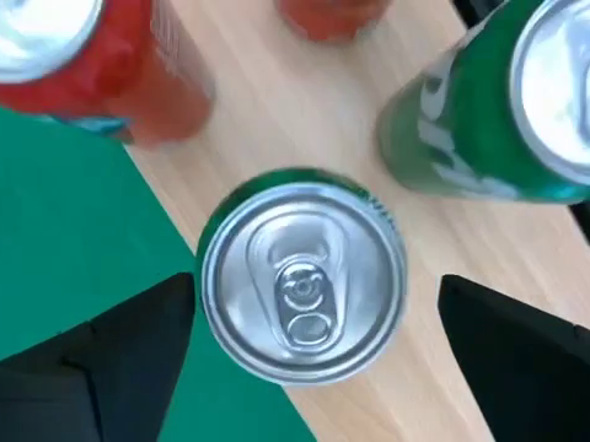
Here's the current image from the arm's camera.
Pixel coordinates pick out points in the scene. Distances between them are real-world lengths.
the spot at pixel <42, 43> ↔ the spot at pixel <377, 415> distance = 24 centimetres.
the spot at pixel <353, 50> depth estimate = 22 centimetres.
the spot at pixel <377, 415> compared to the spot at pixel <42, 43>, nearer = The spot at pixel <42, 43>.
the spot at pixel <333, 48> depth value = 22 centimetres.
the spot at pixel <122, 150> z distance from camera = 26 centimetres.
